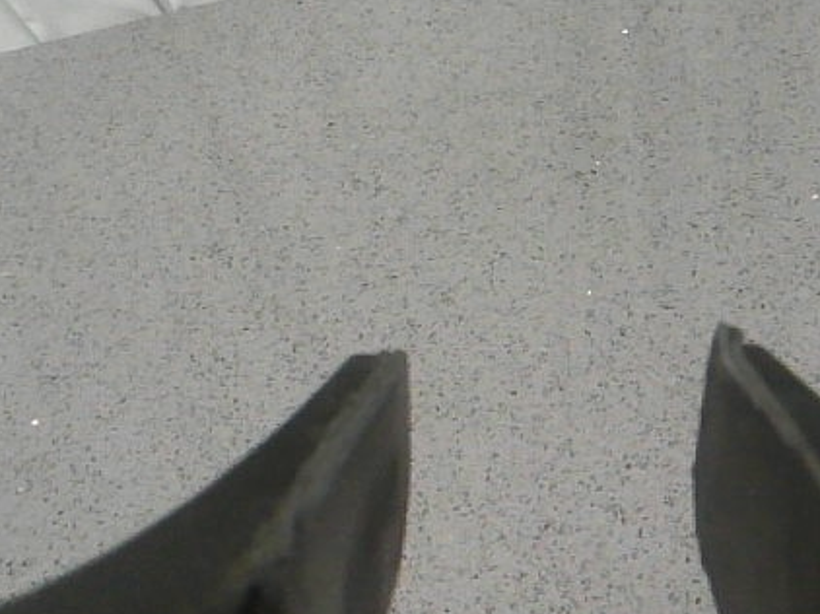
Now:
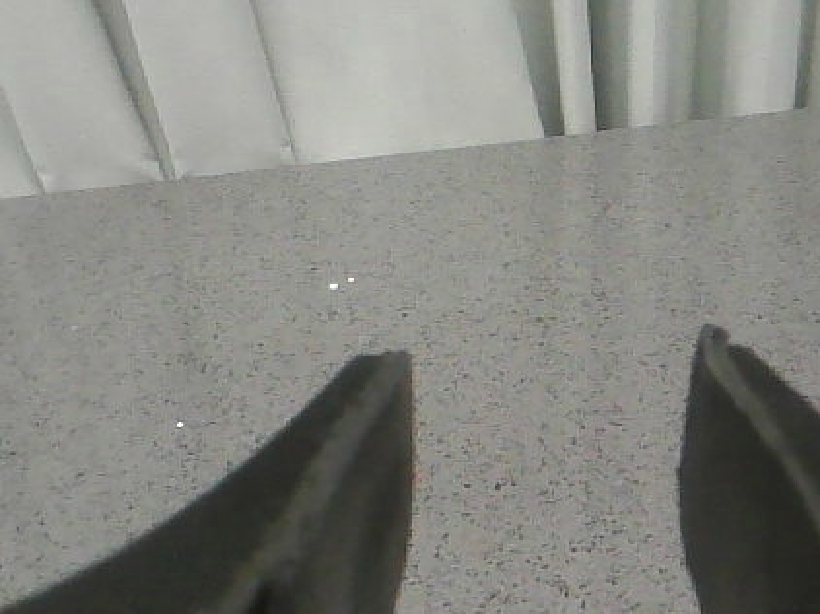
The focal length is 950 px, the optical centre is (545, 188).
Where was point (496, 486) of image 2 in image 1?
[543, 392]
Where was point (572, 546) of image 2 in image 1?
[626, 463]
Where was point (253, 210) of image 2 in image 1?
[259, 49]
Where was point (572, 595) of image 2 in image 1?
[628, 521]
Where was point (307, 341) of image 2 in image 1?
[333, 219]
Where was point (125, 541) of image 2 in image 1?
[177, 475]
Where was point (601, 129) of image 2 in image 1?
out of view
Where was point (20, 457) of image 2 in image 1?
[62, 381]
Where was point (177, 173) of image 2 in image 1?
[173, 5]
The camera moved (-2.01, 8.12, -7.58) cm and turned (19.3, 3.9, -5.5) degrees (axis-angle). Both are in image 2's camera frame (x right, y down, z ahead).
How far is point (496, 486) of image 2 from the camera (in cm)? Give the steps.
Same point in image 1: (543, 392)
Lens distortion: small
With the camera's turn undone = (543, 392) rotated by (-19.3, -3.9, 5.5) degrees = (433, 765)
Disparity in y = 765 - 486 = 279 px
Pixels from centre = 765 - 188 = 577 px
Depth = (focal length × move down - pixels from centre × move ahead) / disparity = (950 × 8.12 - 577 × (-7.58)) / 279 = (7714 - (-4373.66)) / 279 = 12087.66 / 279 = 43.3 cm
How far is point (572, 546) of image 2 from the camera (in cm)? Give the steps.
Same point in image 1: (626, 463)
Lens distortion: small
With the camera's turn undone = (626, 463) rotated by (-19.3, -3.9, 5.5) degrees = (521, 867)
Disparity in y = 867 - 546 = 321 px
Pixels from centre = 867 - 188 = 679 px
Depth = (focal length × move down - pixels from centre × move ahead) / disparity = (950 × 8.12 - 679 × (-7.58)) / 321 = (7714 - (-5146.82)) / 321 = 12860.82 / 321 = 40.1 cm
